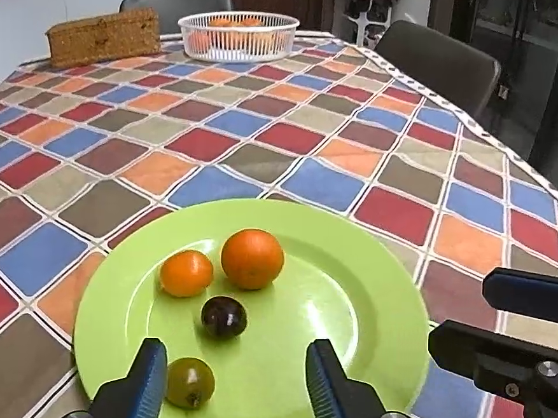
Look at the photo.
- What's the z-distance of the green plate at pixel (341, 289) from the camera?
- Along the camera's viewing axis, the green plate at pixel (341, 289) is 26.5 centimeters out.
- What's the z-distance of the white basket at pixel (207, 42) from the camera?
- Along the camera's viewing axis, the white basket at pixel (207, 42) is 73.7 centimeters out.
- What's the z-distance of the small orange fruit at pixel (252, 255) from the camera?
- Along the camera's viewing axis, the small orange fruit at pixel (252, 255) is 24.5 centimeters out.
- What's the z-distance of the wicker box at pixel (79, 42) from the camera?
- Along the camera's viewing axis, the wicker box at pixel (79, 42) is 72.9 centimeters out.
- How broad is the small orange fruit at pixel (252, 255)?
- In reality, the small orange fruit at pixel (252, 255) is 4.0 centimeters wide.
